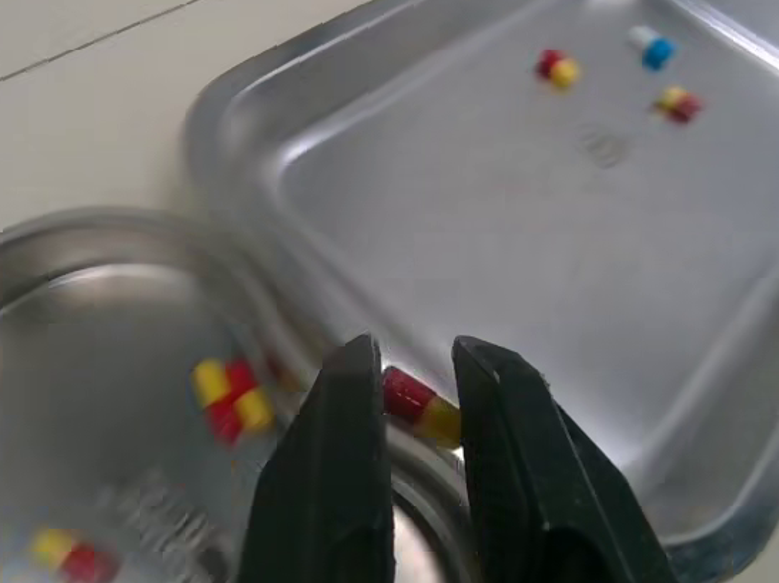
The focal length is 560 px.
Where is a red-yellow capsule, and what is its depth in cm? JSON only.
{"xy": [84, 565], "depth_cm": 12.4}
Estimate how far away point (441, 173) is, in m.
0.205
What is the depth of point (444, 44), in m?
0.230
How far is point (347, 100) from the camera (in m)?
0.201
